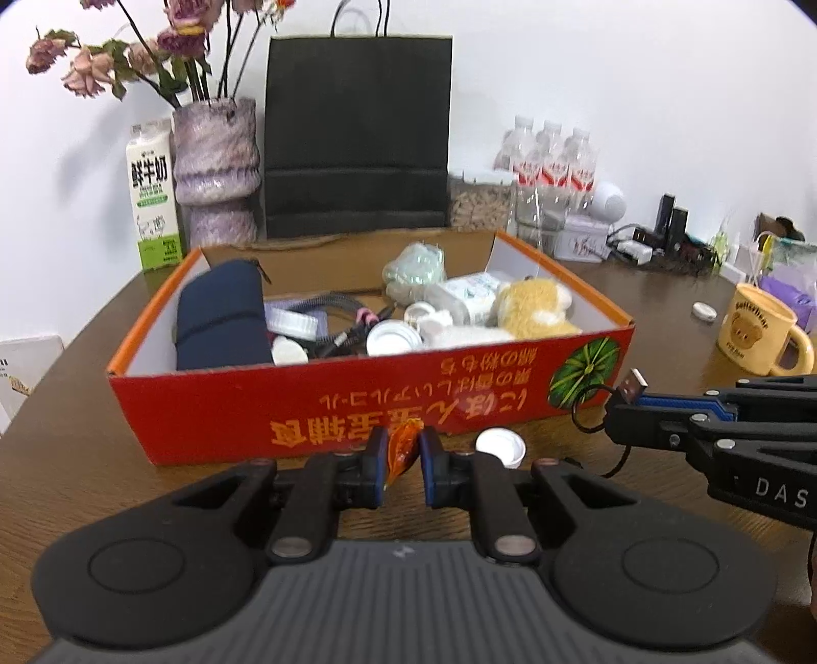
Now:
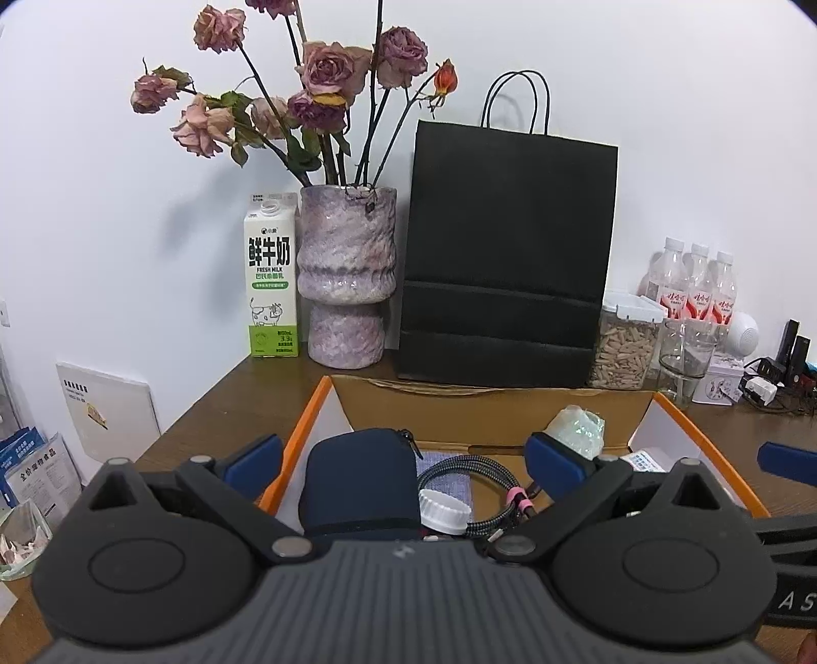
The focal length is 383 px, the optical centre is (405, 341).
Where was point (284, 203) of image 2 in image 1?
[159, 128]
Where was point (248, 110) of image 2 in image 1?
[125, 53]
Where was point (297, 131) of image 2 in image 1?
[168, 63]
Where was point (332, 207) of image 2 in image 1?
[198, 120]
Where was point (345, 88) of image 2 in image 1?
[204, 19]
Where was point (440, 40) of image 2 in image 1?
out of view
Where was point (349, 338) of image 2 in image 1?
[223, 233]
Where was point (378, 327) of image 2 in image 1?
[249, 221]
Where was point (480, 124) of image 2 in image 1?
[330, 35]
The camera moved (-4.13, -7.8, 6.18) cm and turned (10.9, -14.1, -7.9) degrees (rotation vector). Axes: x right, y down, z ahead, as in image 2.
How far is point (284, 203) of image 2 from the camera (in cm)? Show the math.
Match in image 1: (159, 128)
Lens distortion: too large to triangulate
Depth by eye ≈ 49.1 cm
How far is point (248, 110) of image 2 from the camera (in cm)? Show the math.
Match in image 1: (125, 53)
Lens distortion: too large to triangulate
Depth by eye ≈ 41.1 cm
